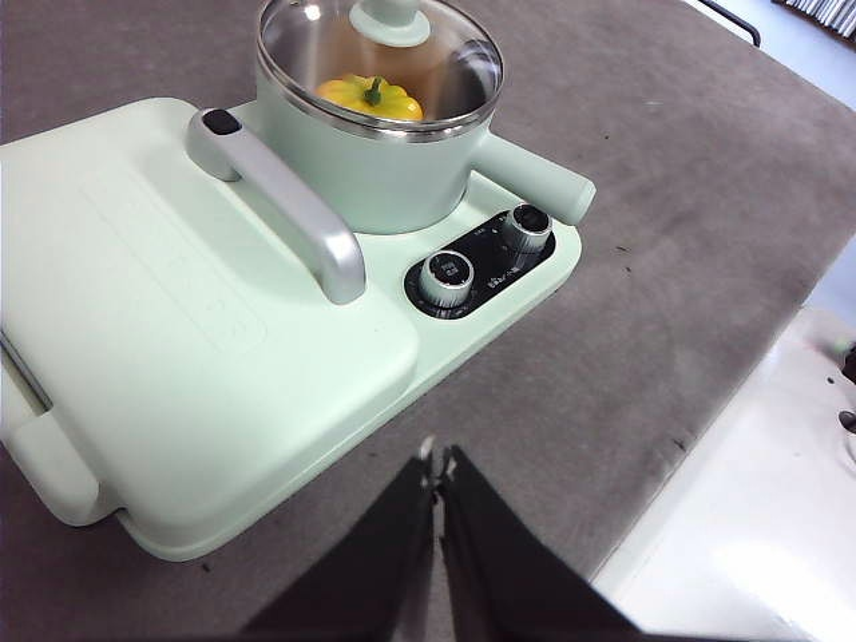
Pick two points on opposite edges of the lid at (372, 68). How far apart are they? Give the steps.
Real span ≈ 15.1 cm
Edges: (262, 68), (502, 68)
Span in pixels = 502 - 262 = 240 px
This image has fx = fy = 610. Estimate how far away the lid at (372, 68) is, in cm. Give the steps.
Depth = focal length × real span / span in pixels = 610 × 15.1 / 240 = 38.4 cm
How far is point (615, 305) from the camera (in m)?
0.50
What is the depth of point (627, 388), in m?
0.45
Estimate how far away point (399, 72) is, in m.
0.39
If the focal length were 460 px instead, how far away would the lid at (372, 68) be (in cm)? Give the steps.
Depth = focal length × real span / span in pixels = 460 × 15.1 / 240 = 28.9 cm
